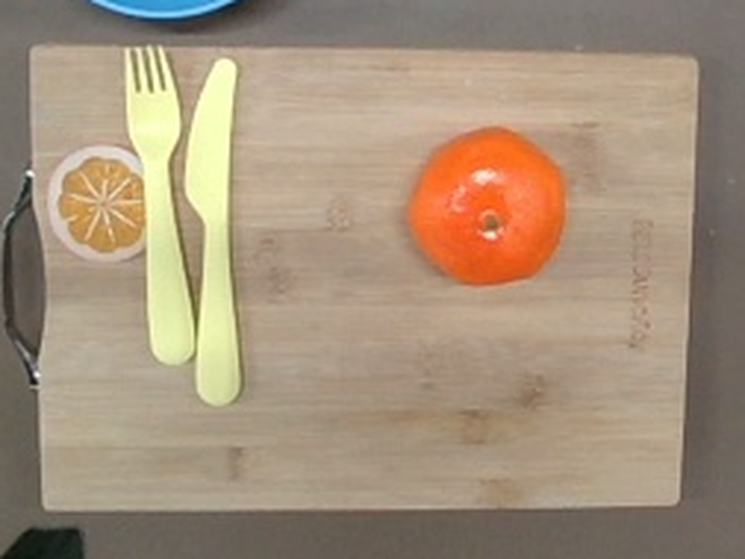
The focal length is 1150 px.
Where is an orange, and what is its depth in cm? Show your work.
Position in the image: (484, 213)
Edges: (446, 273), (532, 143)
Apparent span = sqrt((532 - 446)^2 + (273 - 143)^2) = 156 px
Physical span ≈ 7.2 cm
Depth = focal length * physical span / apparent span = 1150 * 7.2 / 156 = 53.1 cm
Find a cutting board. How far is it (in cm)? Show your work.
Position in the image: (407, 389)
Edges: (44, 276), (686, 287)
Apparent span = sqrt((686 - 44)^2 + (287 - 276)^2) = 642 px
Physical span ≈ 32.1 cm
Depth = focal length * physical span / apparent span = 1150 * 32.1 / 642 = 57.5 cm
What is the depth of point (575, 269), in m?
0.582
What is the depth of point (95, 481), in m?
0.574
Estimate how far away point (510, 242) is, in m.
0.519
